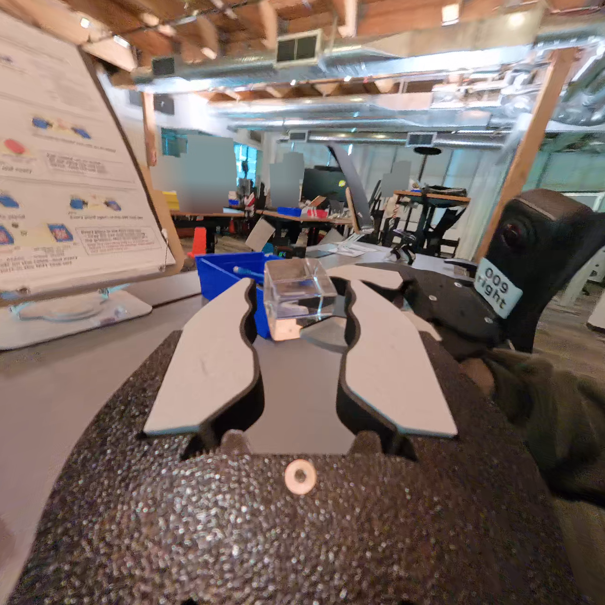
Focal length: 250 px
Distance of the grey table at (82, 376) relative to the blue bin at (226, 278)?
about 276 millimetres
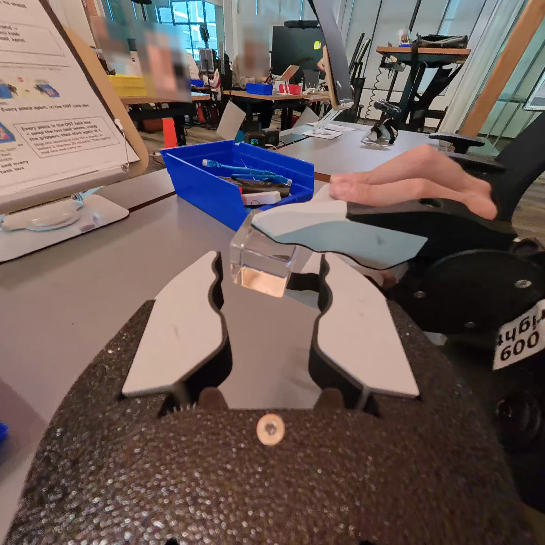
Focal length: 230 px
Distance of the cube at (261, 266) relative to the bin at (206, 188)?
about 374 millimetres
